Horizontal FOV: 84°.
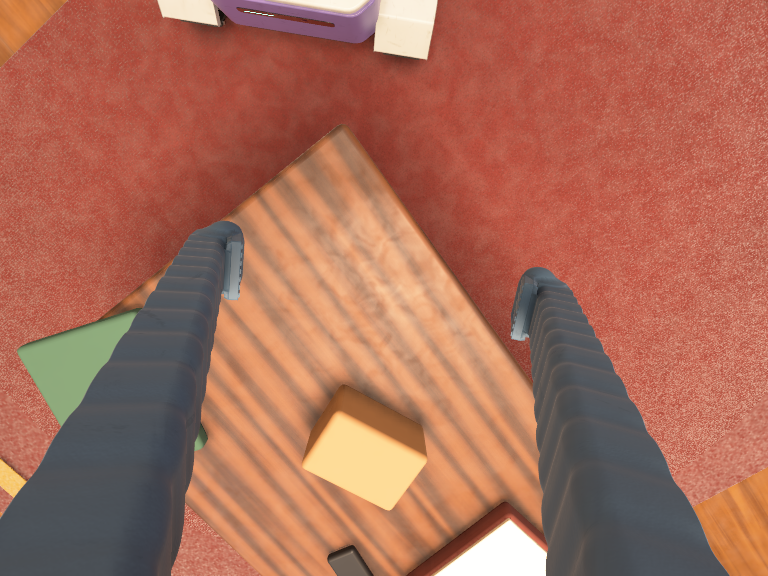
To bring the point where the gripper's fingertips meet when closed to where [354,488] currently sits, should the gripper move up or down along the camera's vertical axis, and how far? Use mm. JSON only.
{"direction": "down", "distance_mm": 272}

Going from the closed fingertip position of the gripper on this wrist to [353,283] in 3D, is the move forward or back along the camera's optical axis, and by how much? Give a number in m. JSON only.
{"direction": "forward", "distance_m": 0.262}

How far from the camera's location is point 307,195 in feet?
1.753

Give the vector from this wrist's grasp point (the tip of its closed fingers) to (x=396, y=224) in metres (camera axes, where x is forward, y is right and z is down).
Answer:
(0.241, 0.018, -0.073)

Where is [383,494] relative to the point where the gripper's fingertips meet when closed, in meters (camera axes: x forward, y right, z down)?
(0.256, 0.002, 0.281)

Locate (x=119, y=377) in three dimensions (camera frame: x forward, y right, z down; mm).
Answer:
(97, -61, 21)

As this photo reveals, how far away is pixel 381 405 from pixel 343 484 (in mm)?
113

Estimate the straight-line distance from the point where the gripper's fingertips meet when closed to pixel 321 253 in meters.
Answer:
0.266

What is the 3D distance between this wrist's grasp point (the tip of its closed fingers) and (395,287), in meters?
0.264

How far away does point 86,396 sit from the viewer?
0.295ft

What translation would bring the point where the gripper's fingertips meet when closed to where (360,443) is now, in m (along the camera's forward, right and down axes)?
(0.236, -0.028, 0.206)

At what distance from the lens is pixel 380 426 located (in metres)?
0.552

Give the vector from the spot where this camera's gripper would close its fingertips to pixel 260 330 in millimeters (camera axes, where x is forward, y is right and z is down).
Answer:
(280, -168, 67)

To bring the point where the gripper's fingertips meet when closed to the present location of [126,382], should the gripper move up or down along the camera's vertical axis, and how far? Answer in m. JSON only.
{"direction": "down", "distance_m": 0.030}

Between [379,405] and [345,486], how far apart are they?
11.3 centimetres

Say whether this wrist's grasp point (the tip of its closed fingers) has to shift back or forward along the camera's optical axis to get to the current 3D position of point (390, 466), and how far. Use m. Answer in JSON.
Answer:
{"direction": "forward", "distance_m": 0.245}

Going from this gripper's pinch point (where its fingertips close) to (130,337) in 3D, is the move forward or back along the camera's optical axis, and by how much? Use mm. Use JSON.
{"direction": "back", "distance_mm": 186}

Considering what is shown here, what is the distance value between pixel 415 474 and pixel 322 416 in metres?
0.148

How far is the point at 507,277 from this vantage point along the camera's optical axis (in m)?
1.009

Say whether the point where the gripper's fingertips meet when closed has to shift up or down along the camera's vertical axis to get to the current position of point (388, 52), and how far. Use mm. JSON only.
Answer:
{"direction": "up", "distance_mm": 439}
